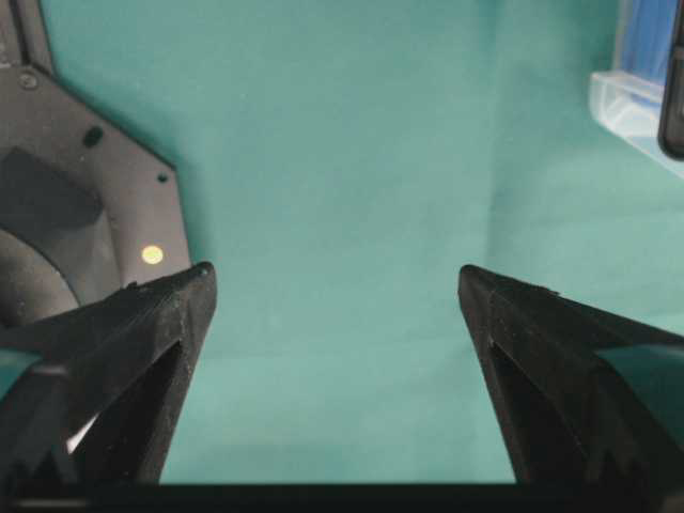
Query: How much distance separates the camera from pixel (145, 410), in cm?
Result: Looks like 13 cm.
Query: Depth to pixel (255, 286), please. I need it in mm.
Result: Its depth is about 413 mm.
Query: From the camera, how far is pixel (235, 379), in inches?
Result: Somewhere near 17 in.
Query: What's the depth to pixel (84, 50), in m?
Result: I'd estimate 0.34 m.
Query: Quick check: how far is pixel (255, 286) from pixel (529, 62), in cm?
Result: I'd say 20 cm.
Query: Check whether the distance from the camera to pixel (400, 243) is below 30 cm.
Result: No.
